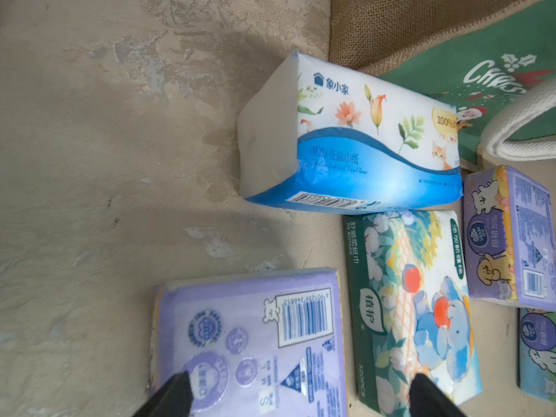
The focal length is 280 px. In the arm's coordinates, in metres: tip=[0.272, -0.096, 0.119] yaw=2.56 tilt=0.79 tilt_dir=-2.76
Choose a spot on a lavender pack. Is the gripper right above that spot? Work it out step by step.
Lavender pack: at (245, 323)
Spot straight below the gripper: (257, 333)
Offset right in the picture ≈ -0.006 m
Offset up in the picture ≈ 0.006 m
Picture right, in the arm's axes = (cos(yaw), sin(yaw)) = (cos(2.56), sin(2.56)) = (-0.836, 0.549)
Picture up, in the arm's axes = (-sin(yaw), cos(yaw)) = (-0.549, -0.836)
Move = offset right · picture right + offset up · picture up = -0.006 · (-0.836, 0.549) + 0.006 · (-0.549, -0.836) = (0.002, -0.008) m
Goal = tip + move = (0.272, -0.096) + (0.002, -0.008) = (0.274, -0.104) m
Length of the move = √(0.002² + (-0.008)²) = 0.008 m
Lined up (within 0.02 m)? 0.008 < 0.02, so yes
